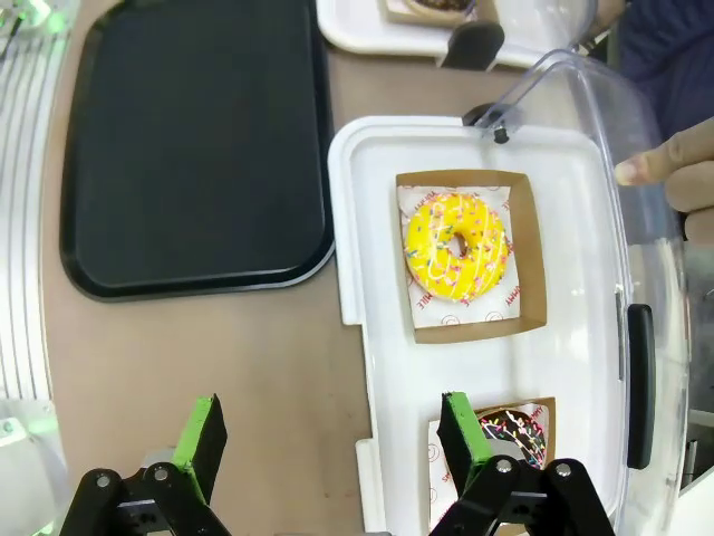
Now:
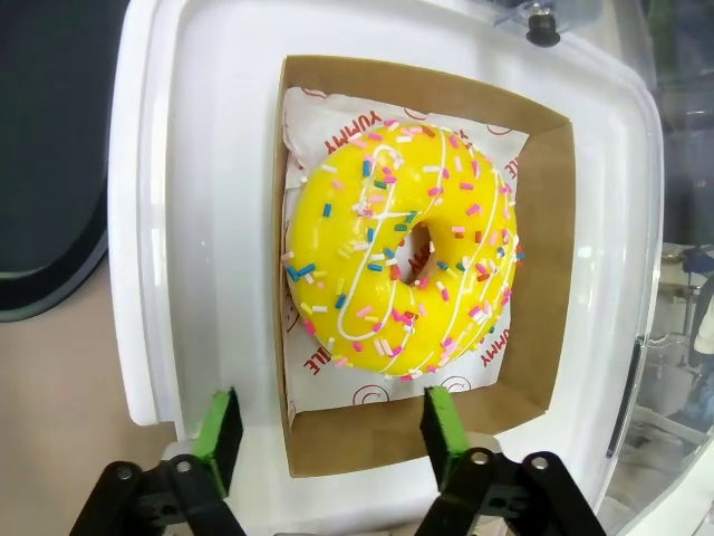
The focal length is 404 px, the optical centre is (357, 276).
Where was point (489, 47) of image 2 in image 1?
[486, 148]
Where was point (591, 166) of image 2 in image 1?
[561, 196]
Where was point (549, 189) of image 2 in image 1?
[523, 211]
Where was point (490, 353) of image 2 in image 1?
[510, 298]
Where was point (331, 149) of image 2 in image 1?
[417, 208]
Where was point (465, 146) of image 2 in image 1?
[470, 198]
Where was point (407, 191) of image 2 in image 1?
[448, 218]
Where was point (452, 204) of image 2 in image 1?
[467, 221]
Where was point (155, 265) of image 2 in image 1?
[355, 256]
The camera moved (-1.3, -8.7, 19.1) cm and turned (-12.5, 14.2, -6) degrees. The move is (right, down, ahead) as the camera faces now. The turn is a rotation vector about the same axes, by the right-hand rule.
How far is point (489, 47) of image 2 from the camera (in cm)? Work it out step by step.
Match in image 1: (486, 148)
Lens distortion: too large to triangulate
Depth ≈ 16.8 cm
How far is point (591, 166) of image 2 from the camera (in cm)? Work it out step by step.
Match in image 1: (561, 196)
Lens distortion: too large to triangulate
Depth ≈ 21.2 cm
